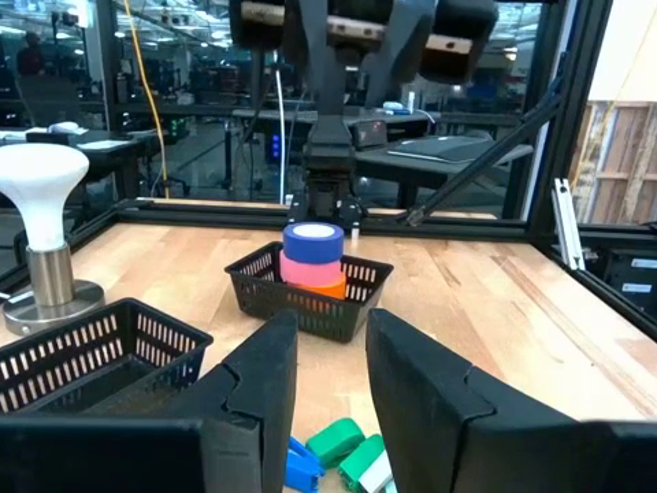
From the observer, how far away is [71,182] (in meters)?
0.411

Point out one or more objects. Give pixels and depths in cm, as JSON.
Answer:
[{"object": "white lamp", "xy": [34, 206], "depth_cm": 39.6}, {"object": "black basket", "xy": [318, 296], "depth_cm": 42.9}]

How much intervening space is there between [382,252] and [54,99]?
98.04 inches

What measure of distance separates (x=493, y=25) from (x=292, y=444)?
0.322 meters

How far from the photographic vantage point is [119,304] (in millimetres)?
379

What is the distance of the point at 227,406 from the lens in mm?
59

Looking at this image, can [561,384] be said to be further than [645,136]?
No

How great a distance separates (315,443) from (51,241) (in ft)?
1.068

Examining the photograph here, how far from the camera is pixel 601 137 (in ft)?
11.987

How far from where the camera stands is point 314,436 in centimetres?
30.1

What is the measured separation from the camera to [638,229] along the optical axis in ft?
2.702

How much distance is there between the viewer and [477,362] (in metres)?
0.436

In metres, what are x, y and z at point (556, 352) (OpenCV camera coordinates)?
(0.227, 0.107, 0.464)

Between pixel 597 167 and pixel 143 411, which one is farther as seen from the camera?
pixel 597 167

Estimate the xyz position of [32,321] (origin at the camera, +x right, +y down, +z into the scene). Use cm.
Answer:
(-29.6, 7.5, 41.4)

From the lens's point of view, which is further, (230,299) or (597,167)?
(597,167)

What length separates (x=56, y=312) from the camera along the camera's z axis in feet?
1.412

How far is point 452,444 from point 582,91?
758 millimetres
